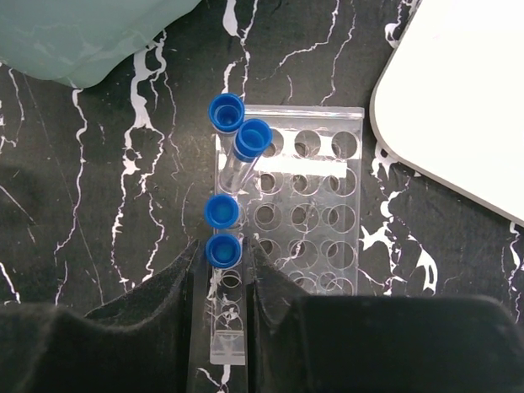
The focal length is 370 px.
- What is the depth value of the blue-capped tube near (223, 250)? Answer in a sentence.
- I'd say 13.7 cm.
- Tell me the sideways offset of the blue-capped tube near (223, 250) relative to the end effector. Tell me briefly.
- Looks like 0.1 cm right.
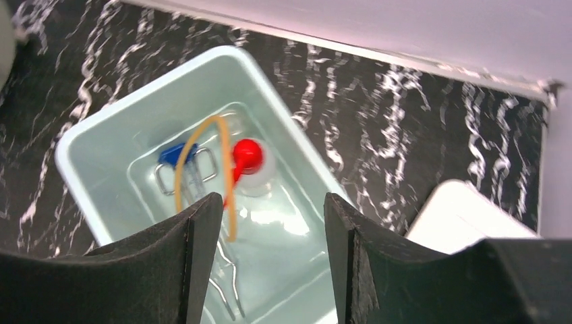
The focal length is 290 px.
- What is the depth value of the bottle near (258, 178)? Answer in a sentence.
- I'd say 29.8 cm.
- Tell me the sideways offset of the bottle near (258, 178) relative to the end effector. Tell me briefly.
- Looks like 2.0 cm left.
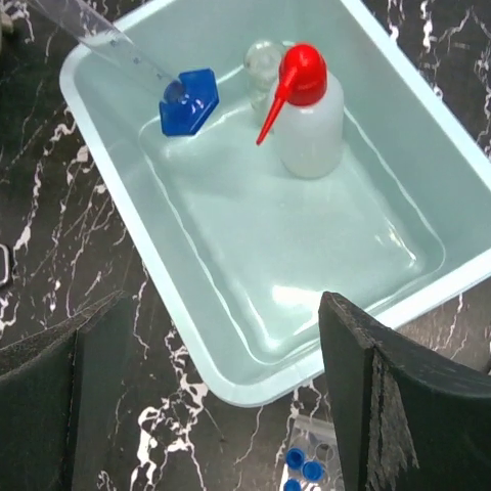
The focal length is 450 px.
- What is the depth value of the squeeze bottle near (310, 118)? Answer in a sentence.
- I'd say 32.8 cm.
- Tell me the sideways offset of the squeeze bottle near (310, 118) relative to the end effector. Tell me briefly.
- Looks like 5.8 cm right.
